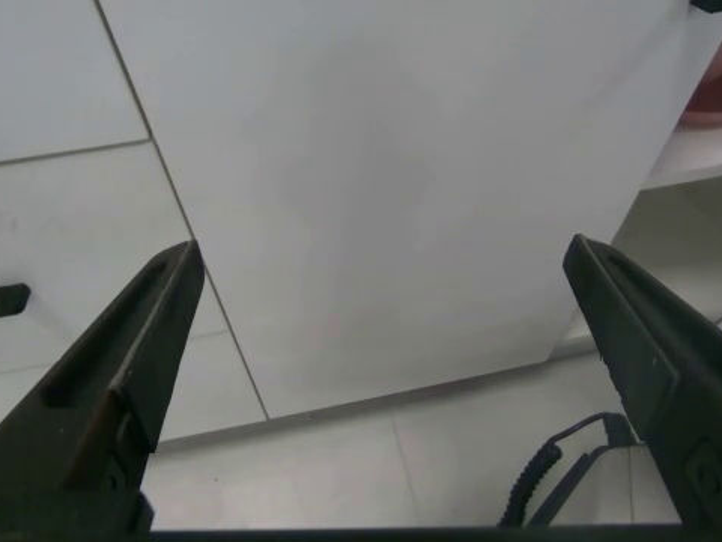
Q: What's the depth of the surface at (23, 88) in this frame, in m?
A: Approximately 0.256 m.
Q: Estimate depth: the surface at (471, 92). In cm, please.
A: 32.4 cm from the camera.
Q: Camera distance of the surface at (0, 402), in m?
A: It's roughly 0.487 m from the lens.
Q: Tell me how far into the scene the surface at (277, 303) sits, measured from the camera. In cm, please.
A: Maybe 45.1 cm.
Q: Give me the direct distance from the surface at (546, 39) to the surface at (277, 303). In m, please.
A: The distance is about 0.295 m.
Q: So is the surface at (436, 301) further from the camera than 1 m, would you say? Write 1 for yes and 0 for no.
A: 0
